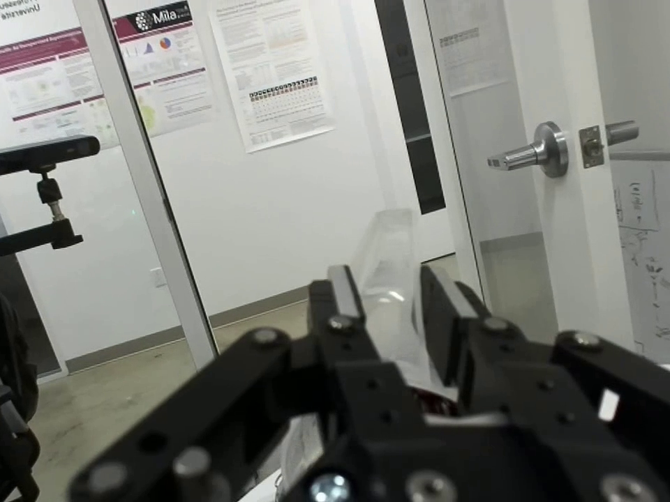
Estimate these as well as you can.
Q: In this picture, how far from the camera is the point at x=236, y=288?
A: 10.4 feet.
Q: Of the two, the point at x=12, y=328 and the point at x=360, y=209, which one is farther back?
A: The point at x=360, y=209.
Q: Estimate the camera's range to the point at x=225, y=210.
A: 10.1 feet.
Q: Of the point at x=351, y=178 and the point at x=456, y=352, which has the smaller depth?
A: The point at x=456, y=352.
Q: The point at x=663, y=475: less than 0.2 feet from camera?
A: Nope.
